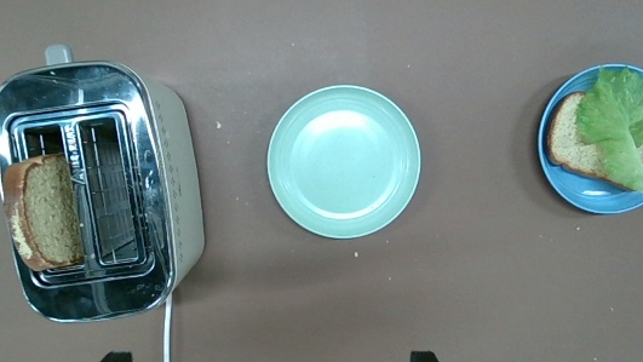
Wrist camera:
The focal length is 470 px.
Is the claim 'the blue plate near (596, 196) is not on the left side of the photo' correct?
yes
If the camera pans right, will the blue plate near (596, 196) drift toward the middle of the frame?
yes
